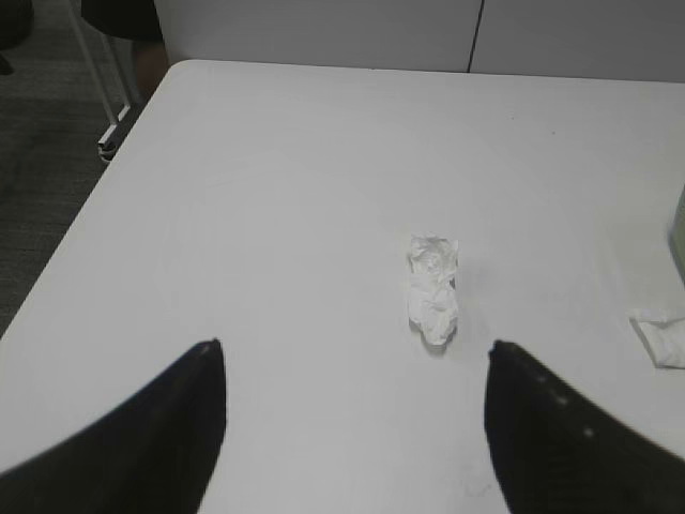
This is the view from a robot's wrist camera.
Which way is the crumpled white tissue near <431, 288> from the gripper, left or right?
I'm going with right.
What's the approach distance from the fingertips to the crumpled white tissue near <431, 288>? Give it in centimetres.
About 26.4 cm, forward only.
